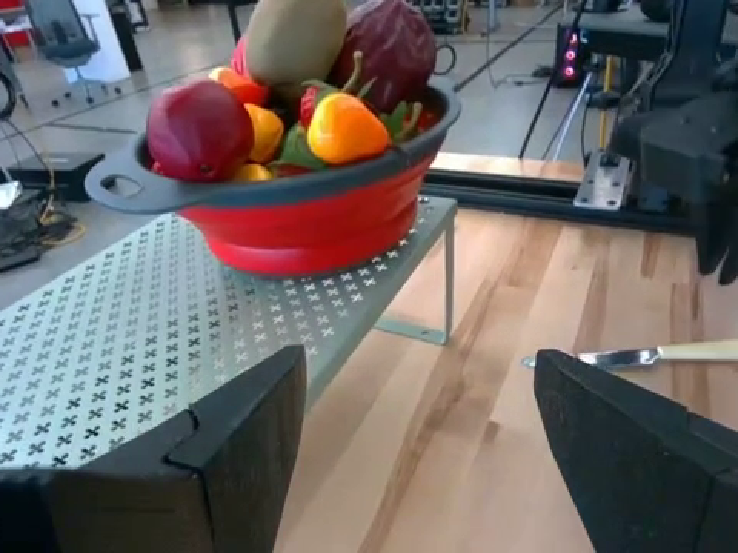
* **the knife near (695, 352) left-right relation to gripper:** right
* **depth reading for the knife near (695, 352):** 15 in
* **the fruits near (346, 131) offset from gripper (L/R):** left: 1 in
* **Up/down (gripper camera) from the gripper axis to the fruits near (346, 131):** up
